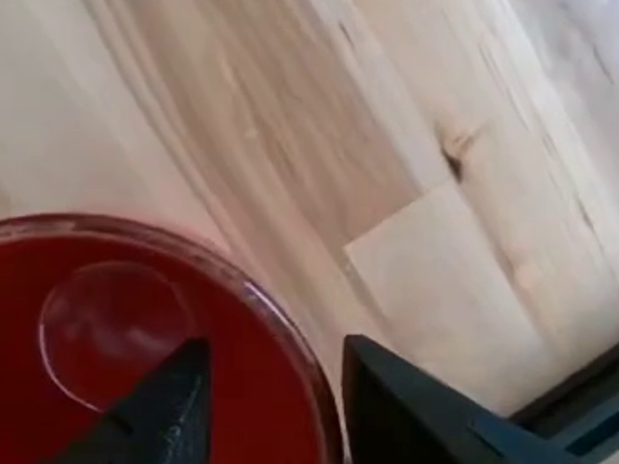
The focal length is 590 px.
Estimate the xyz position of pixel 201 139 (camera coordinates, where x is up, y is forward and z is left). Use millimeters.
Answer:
(29, 187, 35)

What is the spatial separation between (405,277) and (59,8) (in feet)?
0.462

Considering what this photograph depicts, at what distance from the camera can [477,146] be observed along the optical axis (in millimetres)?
209

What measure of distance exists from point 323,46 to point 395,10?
2.7 cm

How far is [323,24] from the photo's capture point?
193 millimetres

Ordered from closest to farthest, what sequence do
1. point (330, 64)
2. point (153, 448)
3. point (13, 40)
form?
point (153, 448) < point (13, 40) < point (330, 64)

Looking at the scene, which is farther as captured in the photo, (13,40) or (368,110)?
(368,110)

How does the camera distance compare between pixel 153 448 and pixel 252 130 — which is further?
pixel 252 130

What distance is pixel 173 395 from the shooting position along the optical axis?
7.6 centimetres

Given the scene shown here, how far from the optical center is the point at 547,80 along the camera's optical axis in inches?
8.38

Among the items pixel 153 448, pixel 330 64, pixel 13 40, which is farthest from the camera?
pixel 330 64

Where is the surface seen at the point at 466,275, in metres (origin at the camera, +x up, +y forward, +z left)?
(-0.015, 0.213, -0.053)

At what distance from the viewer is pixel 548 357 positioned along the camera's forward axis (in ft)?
0.732

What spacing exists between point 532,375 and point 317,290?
0.283 ft

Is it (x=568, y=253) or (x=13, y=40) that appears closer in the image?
(x=13, y=40)

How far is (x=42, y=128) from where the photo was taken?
174mm

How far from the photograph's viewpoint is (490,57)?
0.681ft

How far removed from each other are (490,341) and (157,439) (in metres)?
0.174

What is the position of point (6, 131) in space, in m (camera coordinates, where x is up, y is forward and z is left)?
(0.031, 0.172, 0.093)

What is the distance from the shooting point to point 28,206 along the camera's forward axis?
17.5 centimetres

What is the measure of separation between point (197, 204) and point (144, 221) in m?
0.018

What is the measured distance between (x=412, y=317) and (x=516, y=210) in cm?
5.1

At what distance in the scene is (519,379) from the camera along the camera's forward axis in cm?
22.1
